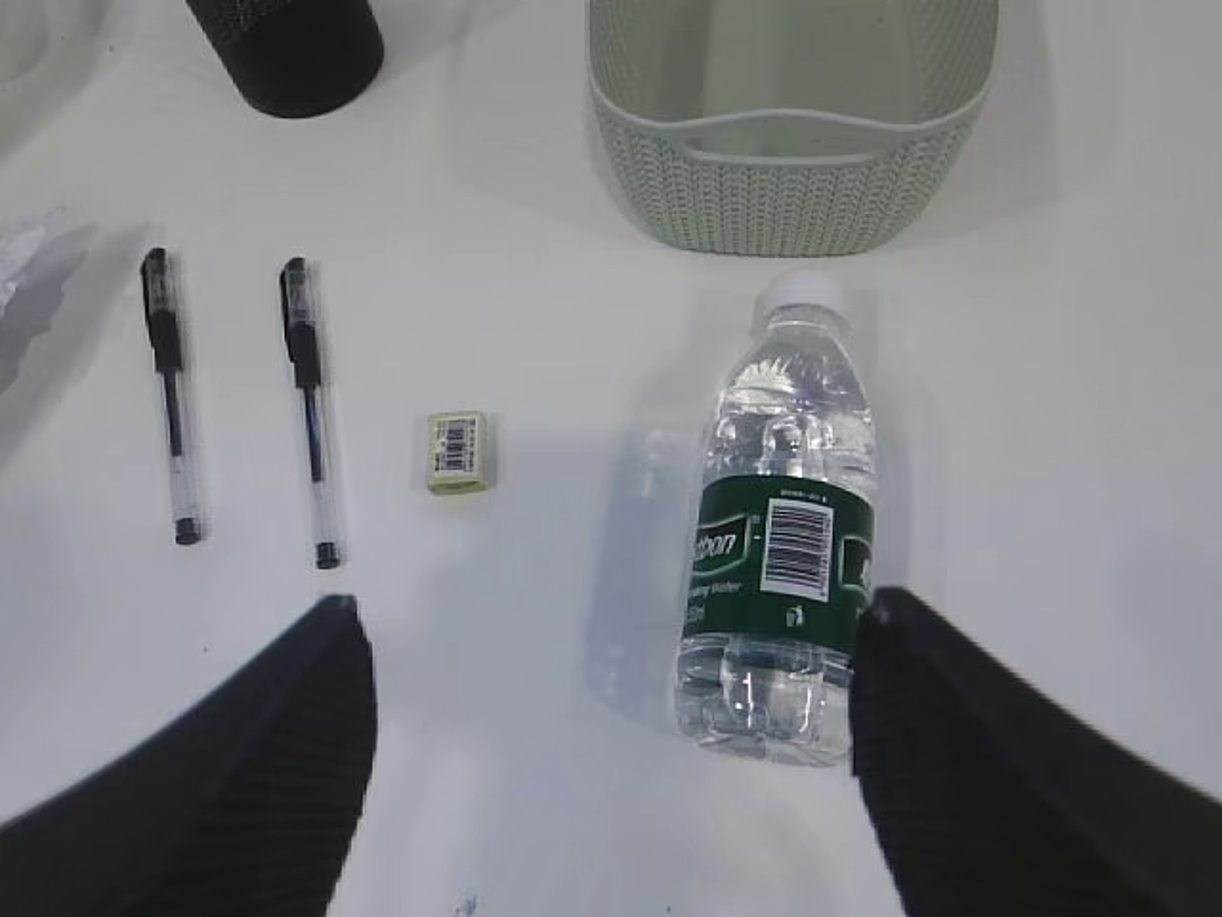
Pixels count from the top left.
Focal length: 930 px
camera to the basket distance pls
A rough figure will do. 322 mm
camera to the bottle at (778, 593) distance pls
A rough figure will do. 289 mm
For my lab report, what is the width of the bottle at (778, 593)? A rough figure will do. 56 mm
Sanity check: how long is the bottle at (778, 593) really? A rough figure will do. 176 mm
